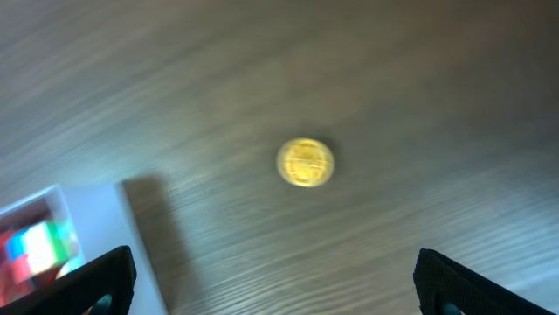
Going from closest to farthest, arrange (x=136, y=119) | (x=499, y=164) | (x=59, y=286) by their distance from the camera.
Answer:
(x=59, y=286), (x=499, y=164), (x=136, y=119)

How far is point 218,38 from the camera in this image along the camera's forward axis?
34.9cm

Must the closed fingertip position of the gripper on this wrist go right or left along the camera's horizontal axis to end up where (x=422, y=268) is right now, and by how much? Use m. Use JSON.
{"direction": "right", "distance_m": 0.047}

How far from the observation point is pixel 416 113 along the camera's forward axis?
1.021 ft

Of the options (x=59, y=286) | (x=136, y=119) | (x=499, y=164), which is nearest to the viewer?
(x=59, y=286)

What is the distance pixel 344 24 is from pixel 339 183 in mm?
182

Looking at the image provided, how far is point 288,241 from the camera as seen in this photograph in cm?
32.7

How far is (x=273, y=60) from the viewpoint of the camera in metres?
0.337

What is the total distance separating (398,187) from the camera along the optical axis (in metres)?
0.311

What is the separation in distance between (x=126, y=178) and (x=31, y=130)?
0.522ft

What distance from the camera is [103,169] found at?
0.366 m

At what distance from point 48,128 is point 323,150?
0.370m

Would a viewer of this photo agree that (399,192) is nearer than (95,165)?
Yes

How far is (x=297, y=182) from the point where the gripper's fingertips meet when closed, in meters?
0.212

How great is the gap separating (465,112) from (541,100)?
0.243 feet

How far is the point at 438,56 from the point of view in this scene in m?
0.310

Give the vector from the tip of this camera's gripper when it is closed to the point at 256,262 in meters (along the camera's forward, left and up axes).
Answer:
(0.237, 0.024, -0.089)

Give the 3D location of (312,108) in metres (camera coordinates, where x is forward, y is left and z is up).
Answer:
(0.328, -0.041, 0.055)

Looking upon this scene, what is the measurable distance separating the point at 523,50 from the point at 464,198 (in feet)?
0.552

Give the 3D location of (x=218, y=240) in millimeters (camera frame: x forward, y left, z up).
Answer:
(340, 70, -100)

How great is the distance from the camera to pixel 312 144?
302 millimetres

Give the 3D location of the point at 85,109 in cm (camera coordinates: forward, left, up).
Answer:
(37.3, 25.5, 6.2)

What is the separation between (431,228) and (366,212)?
7.1cm

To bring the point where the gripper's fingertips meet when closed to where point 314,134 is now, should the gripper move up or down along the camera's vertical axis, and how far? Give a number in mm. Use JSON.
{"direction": "up", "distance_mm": 60}

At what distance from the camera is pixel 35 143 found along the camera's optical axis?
38.3cm

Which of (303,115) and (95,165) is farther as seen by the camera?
(95,165)

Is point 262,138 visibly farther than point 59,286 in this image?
Yes
